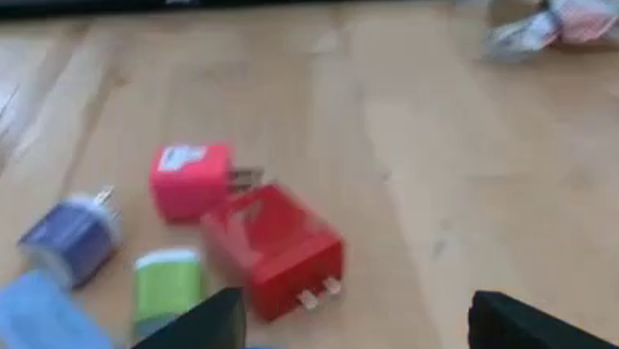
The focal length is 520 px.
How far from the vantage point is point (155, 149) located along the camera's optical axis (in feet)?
1.109

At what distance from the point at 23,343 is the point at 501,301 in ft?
0.508

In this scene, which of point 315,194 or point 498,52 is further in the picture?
point 498,52

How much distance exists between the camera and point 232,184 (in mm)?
272

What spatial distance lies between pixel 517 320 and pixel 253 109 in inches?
12.13

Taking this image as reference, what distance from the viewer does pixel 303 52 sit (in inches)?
17.88

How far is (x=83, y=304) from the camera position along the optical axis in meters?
0.236

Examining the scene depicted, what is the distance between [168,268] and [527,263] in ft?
0.555

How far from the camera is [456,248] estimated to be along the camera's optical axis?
0.850 feet

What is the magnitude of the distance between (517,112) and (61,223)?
0.296m

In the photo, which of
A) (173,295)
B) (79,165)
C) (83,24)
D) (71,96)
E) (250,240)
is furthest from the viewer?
(83,24)

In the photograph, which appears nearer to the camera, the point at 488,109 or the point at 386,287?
the point at 386,287

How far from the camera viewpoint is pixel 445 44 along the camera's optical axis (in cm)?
45.9

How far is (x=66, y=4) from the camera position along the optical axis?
20.66 inches

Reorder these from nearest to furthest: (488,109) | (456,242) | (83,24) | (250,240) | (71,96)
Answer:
(250,240) → (456,242) → (488,109) → (71,96) → (83,24)

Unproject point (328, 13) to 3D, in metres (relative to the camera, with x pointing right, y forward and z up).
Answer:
(0.018, 0.526, 0.158)

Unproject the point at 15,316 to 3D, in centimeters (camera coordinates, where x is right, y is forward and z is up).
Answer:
(-10.4, 17.7, -5.0)

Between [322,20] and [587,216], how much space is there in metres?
0.321

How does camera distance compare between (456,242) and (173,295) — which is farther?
(456,242)

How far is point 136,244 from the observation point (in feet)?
0.874

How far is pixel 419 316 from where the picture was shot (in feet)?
0.740

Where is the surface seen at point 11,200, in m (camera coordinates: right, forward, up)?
(-0.174, 0.298, -0.016)

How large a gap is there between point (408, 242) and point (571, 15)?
0.827ft
